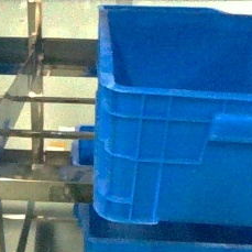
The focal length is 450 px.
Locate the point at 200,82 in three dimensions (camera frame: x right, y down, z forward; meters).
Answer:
(0.140, -0.082, 0.879)

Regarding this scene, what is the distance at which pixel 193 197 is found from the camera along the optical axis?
495 mm

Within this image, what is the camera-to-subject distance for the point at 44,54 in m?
1.269

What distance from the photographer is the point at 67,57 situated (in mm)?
1278

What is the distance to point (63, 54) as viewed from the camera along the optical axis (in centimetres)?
127.7

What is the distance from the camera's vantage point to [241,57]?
2.837ft

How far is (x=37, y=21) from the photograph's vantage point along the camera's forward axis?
1.180 metres

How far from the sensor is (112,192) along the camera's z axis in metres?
0.488

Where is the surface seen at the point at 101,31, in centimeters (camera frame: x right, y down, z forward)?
(-3.7, -14.0, 65.7)

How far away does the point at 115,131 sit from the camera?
45.5cm

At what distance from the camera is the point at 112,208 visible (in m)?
0.495
